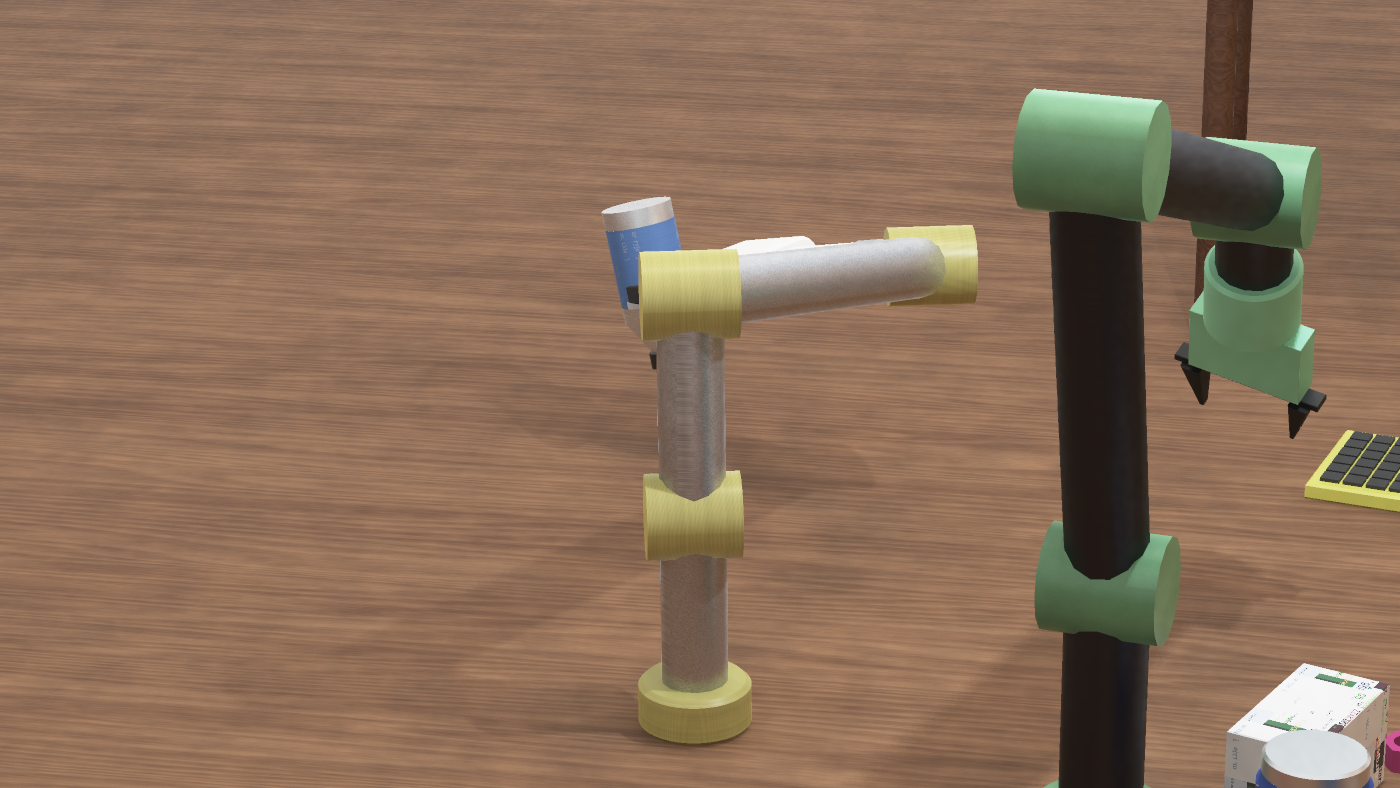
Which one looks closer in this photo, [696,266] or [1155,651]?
[696,266]

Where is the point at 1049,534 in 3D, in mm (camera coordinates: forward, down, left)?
(2244, 90, -223)

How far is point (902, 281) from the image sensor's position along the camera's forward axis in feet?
8.649

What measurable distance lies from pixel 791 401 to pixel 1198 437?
358 mm

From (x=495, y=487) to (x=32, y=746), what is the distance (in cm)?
55.6

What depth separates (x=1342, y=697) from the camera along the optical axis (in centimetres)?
236.8

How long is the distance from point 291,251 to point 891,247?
1012mm

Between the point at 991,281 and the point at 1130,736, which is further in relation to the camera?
the point at 991,281

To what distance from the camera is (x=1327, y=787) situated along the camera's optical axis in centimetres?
213.6

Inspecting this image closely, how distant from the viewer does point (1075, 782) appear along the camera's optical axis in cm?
228.3

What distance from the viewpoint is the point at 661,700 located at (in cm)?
246.7

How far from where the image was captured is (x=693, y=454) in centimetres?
241.2

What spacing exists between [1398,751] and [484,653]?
2.209 feet

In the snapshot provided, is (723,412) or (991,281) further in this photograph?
(991,281)

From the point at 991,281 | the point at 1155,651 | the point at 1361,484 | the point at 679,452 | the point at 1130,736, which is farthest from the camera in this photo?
the point at 991,281

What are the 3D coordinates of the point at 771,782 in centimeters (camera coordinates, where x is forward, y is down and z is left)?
(242.1, 26.7, -4.9)

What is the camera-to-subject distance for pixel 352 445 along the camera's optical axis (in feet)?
9.866

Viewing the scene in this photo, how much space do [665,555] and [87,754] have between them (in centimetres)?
43.2

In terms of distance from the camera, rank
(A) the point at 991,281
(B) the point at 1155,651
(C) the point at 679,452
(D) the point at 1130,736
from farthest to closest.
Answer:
1. (A) the point at 991,281
2. (B) the point at 1155,651
3. (C) the point at 679,452
4. (D) the point at 1130,736

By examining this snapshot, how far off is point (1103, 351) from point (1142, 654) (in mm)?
237

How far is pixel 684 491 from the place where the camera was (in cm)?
242.1

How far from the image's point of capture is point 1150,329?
3.256 m

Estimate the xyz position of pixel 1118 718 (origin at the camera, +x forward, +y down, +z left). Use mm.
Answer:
(2260, 208, -269)
